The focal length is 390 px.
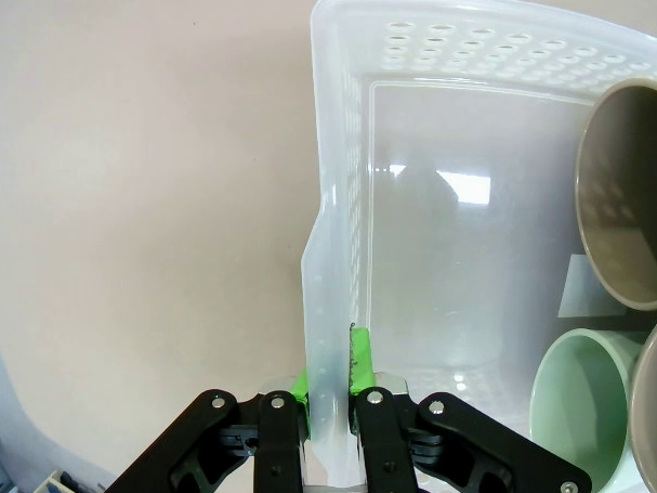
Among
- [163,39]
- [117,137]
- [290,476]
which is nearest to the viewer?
[290,476]

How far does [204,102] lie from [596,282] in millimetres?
262

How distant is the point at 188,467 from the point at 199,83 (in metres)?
0.202

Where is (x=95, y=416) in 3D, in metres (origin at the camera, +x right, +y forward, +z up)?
(-0.246, 0.336, -0.179)

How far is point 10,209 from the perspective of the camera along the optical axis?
11.06 inches

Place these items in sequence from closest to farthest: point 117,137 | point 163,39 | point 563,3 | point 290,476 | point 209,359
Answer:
point 290,476 → point 563,3 → point 163,39 → point 117,137 → point 209,359

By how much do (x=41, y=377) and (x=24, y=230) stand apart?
0.183 meters

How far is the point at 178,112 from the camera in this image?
218mm

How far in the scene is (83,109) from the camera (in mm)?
233

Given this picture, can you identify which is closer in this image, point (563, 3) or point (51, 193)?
point (563, 3)

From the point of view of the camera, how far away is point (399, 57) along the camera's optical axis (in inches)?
6.24

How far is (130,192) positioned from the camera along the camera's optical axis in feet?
0.795

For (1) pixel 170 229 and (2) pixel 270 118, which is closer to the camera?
(2) pixel 270 118

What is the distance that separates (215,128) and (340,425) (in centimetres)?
17.4

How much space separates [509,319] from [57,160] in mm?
342

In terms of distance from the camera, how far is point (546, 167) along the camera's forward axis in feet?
0.621

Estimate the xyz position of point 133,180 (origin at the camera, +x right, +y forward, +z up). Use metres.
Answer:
(-0.131, 0.239, 0.045)

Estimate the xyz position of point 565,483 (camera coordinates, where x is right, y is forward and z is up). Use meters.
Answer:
(0.054, 0.066, -0.054)

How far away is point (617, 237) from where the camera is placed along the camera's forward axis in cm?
15.7

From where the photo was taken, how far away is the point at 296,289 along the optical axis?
0.236m

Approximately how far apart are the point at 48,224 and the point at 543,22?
35.7cm

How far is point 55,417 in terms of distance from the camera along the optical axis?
366 millimetres

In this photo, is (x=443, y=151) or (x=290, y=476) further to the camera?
(x=443, y=151)
